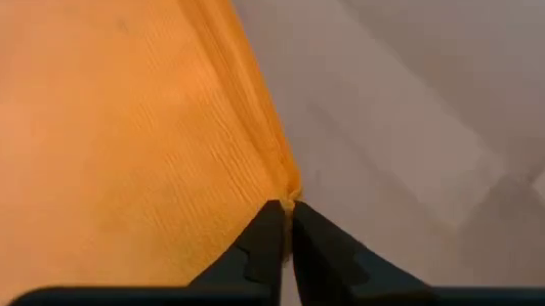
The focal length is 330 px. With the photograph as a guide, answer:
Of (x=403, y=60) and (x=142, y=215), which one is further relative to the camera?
(x=403, y=60)

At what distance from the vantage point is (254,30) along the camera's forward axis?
173mm

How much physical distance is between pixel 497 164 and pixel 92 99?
210 mm

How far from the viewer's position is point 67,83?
15.3cm

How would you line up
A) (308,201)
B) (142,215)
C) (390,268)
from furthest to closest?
(308,201) → (142,215) → (390,268)

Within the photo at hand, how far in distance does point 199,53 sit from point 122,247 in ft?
0.306

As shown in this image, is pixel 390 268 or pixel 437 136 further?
pixel 437 136

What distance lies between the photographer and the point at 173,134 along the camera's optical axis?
148 mm

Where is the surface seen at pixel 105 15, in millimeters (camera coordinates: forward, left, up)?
(155, 80, 65)

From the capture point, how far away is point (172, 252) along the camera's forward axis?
5.65 inches

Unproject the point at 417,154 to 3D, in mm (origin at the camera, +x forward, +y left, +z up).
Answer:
(178, -76, -1)

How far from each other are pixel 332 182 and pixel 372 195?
2.2cm

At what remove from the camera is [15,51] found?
153 mm

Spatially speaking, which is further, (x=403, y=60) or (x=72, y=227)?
(x=403, y=60)

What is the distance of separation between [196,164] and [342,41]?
0.330 ft

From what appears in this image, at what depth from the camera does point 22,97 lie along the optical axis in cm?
15.2

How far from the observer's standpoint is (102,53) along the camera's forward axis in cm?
15.4

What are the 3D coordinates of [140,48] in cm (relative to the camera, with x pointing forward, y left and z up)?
(15.3, 6.1, 4.9)

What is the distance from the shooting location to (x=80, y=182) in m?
0.148

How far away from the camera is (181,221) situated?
0.474 ft

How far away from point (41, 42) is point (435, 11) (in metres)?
0.204

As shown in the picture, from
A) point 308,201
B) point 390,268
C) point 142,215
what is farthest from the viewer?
point 308,201

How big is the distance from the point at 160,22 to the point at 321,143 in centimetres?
9.7
